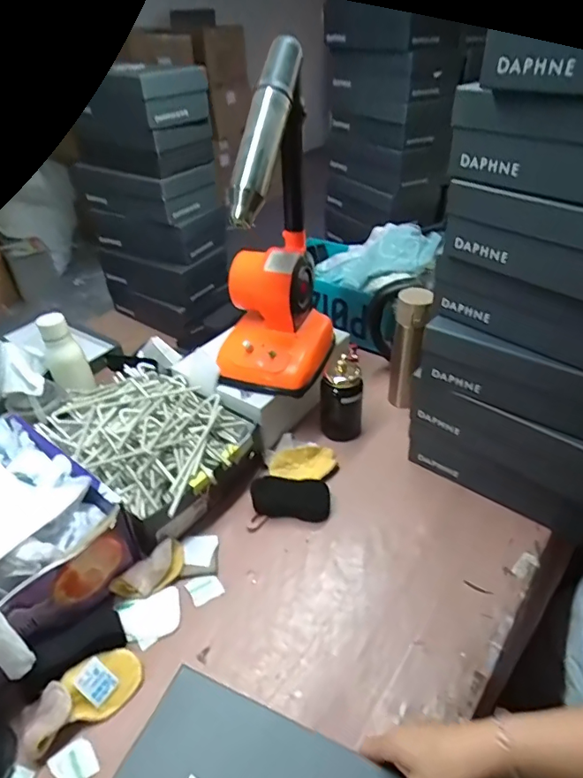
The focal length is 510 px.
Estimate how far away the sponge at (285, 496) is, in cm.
84.1
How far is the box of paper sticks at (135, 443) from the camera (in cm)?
89.2
